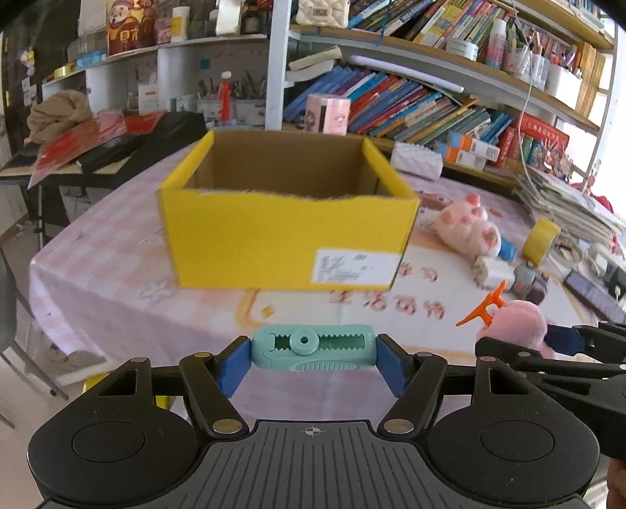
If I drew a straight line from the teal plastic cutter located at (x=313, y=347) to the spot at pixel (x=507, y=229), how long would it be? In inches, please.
21.8 inches.
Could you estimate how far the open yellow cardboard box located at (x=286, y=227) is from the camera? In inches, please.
10.1 inches.
